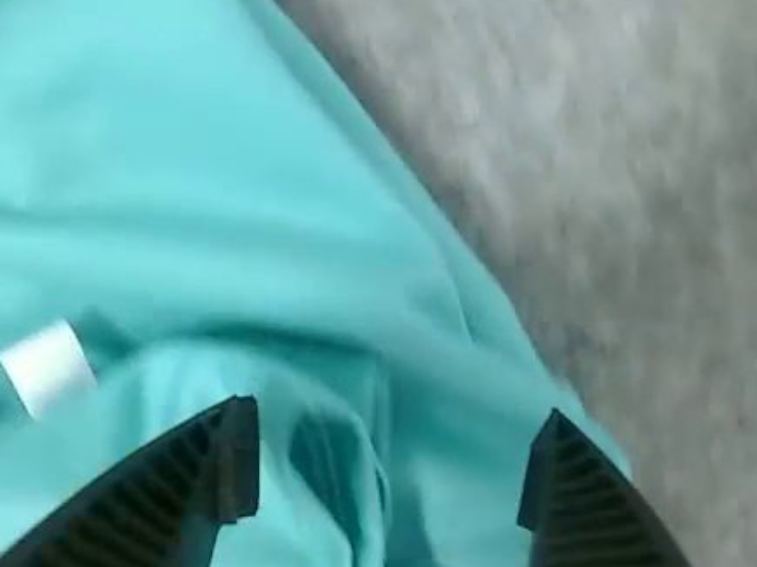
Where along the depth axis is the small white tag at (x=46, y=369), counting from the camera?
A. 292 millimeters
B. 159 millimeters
B
